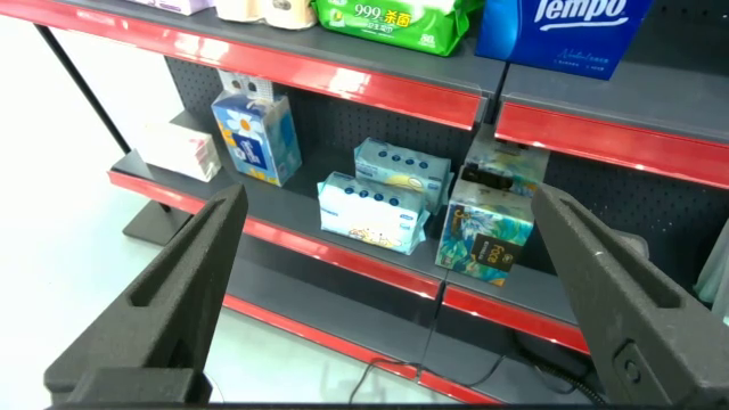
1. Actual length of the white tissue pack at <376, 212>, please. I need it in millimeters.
203
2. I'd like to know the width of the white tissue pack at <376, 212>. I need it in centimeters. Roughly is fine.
12
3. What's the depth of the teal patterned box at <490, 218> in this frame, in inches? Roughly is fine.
23
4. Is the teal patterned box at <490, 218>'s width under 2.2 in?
No
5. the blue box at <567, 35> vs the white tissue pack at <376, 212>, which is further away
white tissue pack
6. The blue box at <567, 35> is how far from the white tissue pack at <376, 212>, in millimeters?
400
